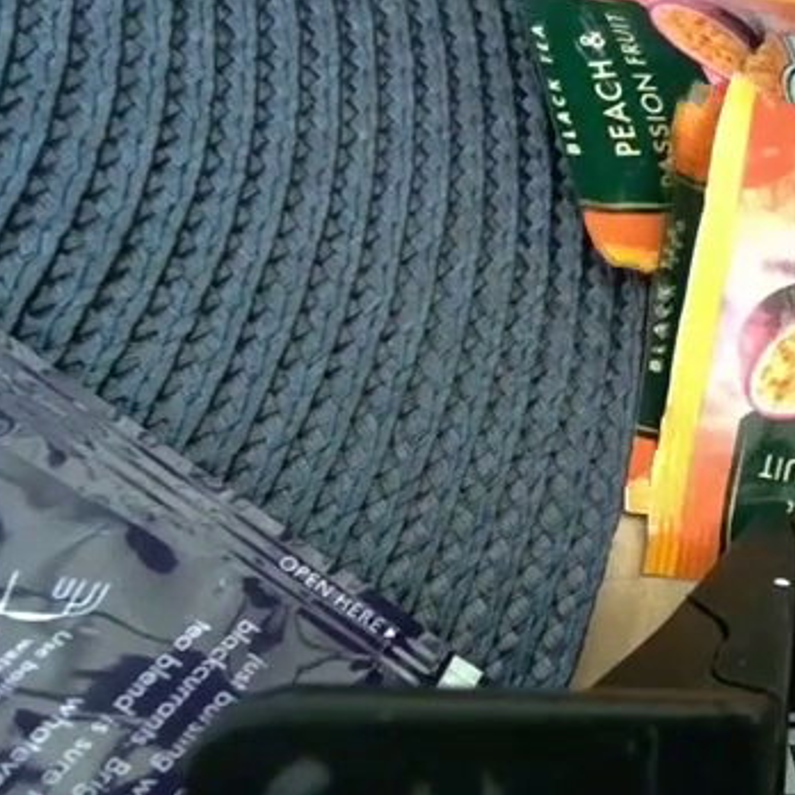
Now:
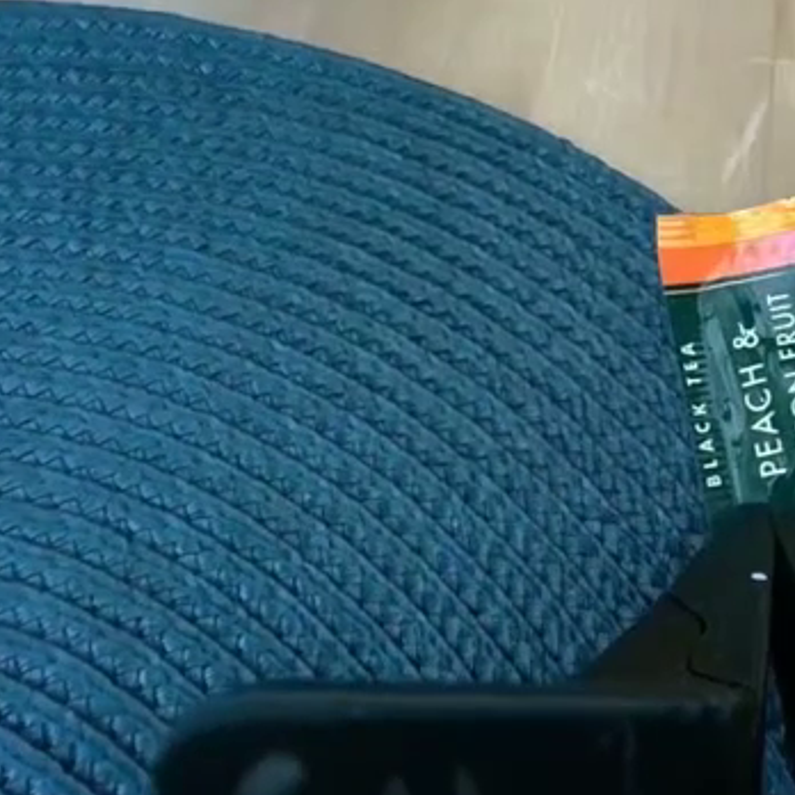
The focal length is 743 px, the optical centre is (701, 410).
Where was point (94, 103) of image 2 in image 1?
out of view
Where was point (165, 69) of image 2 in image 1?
out of view
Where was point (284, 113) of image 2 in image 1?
out of view
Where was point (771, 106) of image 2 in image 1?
out of view
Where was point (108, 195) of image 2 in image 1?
out of view
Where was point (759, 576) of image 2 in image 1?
on the gripper
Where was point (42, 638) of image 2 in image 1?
out of view
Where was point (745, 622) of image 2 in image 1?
on the gripper
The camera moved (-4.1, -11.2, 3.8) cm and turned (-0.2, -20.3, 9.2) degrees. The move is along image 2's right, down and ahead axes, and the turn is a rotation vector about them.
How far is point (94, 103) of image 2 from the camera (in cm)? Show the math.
In image 1: out of view, so can't triangulate
Depth by eye ≈ 11.4 cm
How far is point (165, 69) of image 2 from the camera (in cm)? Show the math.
In image 1: out of view, so can't triangulate
Depth by eye ≈ 11.8 cm
